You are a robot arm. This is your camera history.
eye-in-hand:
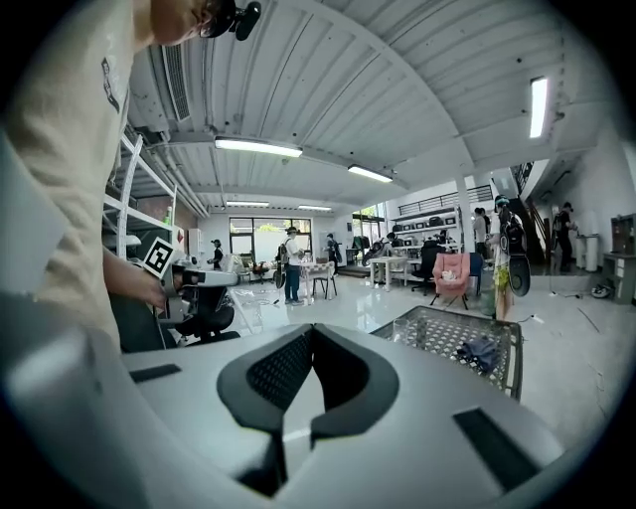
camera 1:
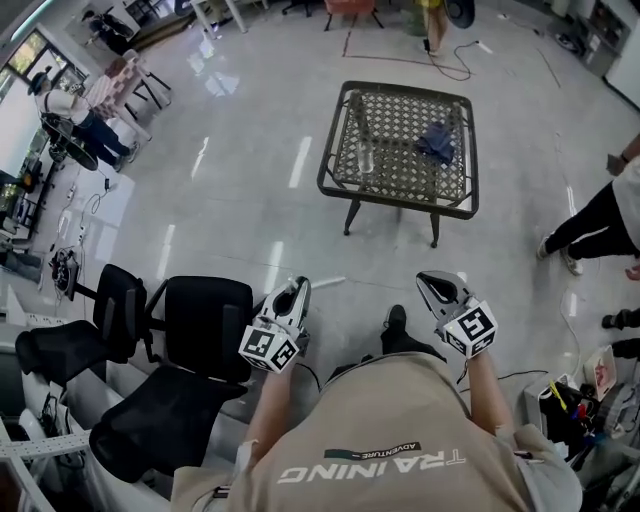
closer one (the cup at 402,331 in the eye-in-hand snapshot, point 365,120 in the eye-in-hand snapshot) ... The cup at 402,331 in the eye-in-hand snapshot.
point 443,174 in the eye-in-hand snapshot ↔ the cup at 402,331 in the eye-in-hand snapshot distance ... 4.51 meters.
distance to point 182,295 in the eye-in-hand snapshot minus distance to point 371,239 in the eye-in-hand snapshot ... -5.05 meters.
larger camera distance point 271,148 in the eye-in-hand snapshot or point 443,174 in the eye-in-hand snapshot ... Point 443,174 in the eye-in-hand snapshot.
